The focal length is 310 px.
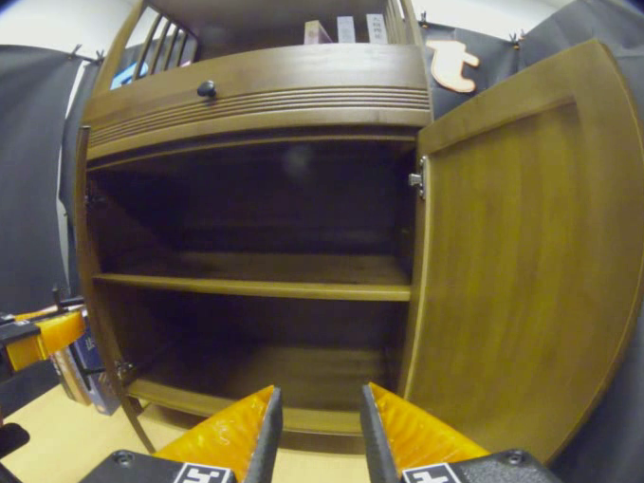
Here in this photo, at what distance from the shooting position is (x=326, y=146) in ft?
1.33

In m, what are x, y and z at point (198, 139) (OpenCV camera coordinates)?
(-0.161, -0.156, 0.360)

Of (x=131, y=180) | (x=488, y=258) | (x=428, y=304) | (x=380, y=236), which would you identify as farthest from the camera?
(x=380, y=236)

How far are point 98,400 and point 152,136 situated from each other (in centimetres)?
63.8

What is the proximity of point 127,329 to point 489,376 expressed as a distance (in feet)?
2.07

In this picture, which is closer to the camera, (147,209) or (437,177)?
(437,177)

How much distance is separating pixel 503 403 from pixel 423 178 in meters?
0.27

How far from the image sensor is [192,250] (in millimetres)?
681

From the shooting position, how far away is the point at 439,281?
299 millimetres

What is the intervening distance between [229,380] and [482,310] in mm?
550

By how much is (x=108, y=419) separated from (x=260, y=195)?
2.325 ft

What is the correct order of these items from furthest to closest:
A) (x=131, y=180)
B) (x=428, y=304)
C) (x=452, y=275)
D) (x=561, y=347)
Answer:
(x=131, y=180), (x=428, y=304), (x=452, y=275), (x=561, y=347)

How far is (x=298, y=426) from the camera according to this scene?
435mm

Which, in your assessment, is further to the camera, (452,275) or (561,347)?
(452,275)

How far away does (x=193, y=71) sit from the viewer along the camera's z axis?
354 mm

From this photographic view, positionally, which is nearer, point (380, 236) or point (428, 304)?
point (428, 304)

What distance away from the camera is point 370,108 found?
0.33 m

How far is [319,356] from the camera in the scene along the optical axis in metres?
0.69

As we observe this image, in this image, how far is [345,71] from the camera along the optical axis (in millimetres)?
334

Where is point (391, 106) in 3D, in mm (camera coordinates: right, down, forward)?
(83, -187, 331)

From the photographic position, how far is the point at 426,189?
1.070ft

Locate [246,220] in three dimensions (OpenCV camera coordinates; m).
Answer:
(-0.173, -0.056, 0.680)

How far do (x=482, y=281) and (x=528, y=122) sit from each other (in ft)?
0.45
